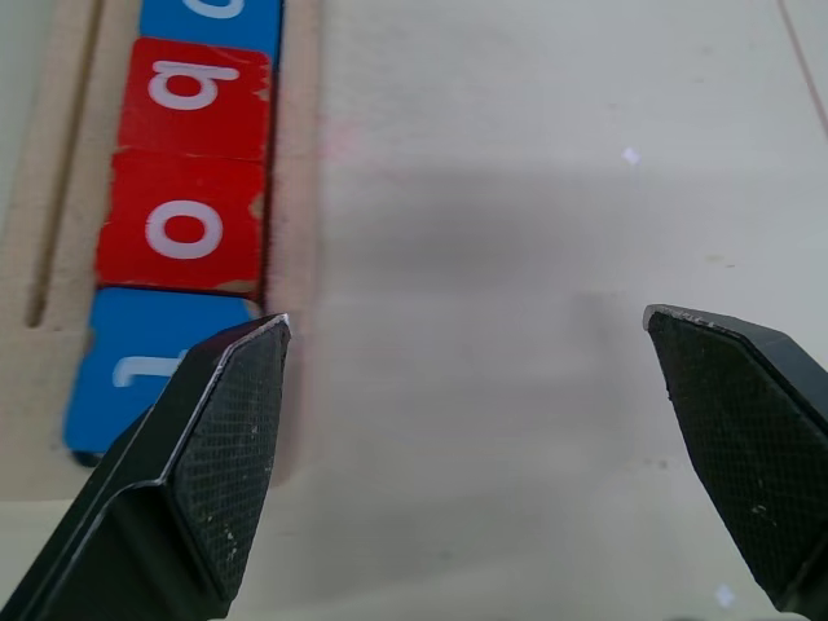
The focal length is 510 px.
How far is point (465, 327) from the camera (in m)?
0.127
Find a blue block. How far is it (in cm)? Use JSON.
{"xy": [249, 25], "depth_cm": 12.6}
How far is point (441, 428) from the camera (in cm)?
11.7
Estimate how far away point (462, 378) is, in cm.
12.2
